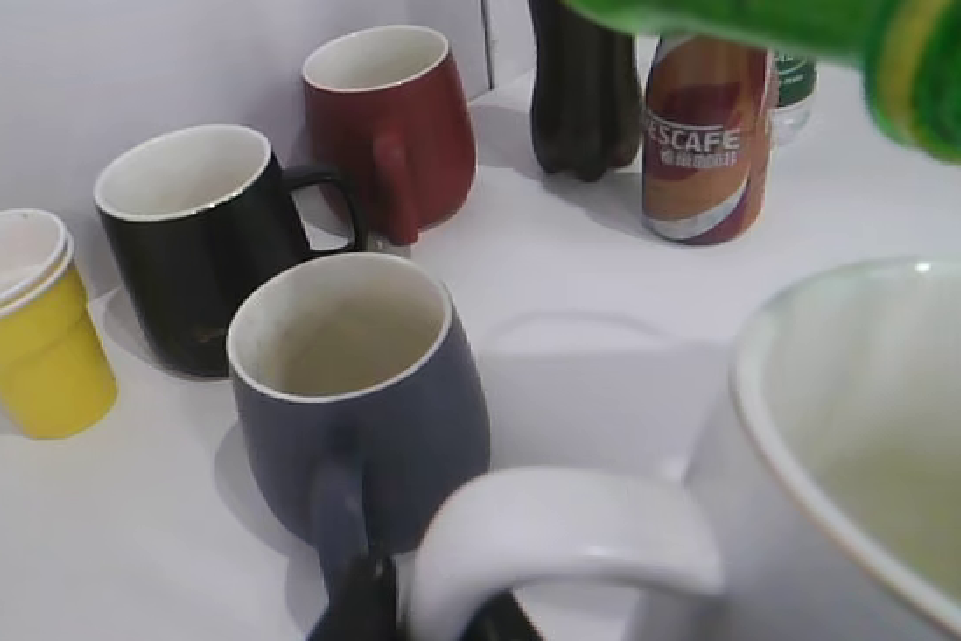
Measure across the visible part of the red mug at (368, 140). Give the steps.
Physical size: about 8.6 cm
Endpoints: (313, 153), (470, 119)
Size in pixels = sqrt((470 - 313)^2 + (153 - 119)^2) = 161 px
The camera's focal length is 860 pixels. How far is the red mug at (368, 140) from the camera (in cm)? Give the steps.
Depth = focal length * physical size / size in pixels = 860 * 8.6 / 161 = 45.9 cm
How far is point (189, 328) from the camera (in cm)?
39.2
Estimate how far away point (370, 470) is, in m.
0.278
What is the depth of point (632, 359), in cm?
37.2
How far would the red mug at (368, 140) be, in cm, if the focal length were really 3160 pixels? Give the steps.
Depth = focal length * physical size / size in pixels = 3160 * 8.6 / 161 = 168.8 cm
